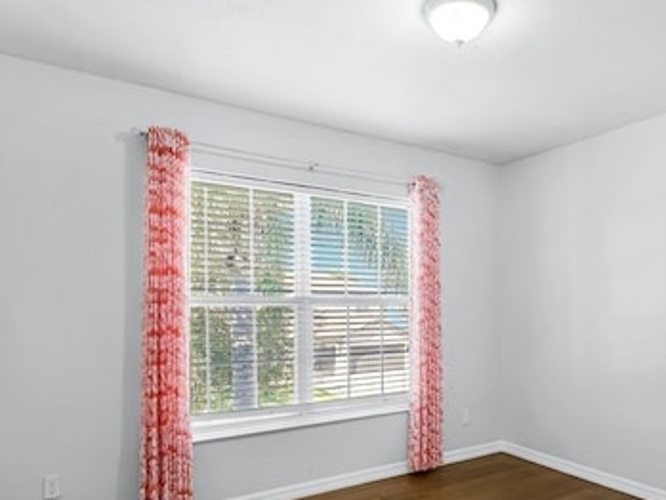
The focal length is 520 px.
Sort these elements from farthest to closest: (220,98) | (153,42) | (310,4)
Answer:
1. (220,98)
2. (153,42)
3. (310,4)

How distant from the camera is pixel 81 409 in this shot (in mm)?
3021

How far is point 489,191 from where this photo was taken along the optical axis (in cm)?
456

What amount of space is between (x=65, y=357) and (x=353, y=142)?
7.52ft

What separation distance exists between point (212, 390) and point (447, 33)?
2.46 metres

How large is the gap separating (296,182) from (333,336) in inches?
44.0

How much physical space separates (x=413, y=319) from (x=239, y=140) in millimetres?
1759

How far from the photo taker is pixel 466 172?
4454 mm

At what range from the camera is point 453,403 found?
4.15 metres

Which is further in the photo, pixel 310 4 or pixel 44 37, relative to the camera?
pixel 44 37

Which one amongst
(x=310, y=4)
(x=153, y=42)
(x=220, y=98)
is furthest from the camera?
(x=220, y=98)

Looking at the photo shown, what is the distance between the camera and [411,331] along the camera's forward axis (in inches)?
157

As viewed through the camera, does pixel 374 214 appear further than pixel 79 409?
Yes

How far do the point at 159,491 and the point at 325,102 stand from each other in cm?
248

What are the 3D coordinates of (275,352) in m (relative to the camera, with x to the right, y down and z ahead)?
(-0.36, 0.70, 3.61)

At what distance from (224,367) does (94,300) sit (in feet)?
2.72

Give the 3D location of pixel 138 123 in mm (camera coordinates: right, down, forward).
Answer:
(-1069, -702, 3333)

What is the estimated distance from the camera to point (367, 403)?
3.89 m

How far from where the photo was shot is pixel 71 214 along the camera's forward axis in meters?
3.13

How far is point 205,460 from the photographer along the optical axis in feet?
10.6

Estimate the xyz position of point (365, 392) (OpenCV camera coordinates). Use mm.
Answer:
(261, 1085, 3887)

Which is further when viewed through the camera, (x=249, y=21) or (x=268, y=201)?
(x=268, y=201)

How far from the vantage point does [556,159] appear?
159 inches
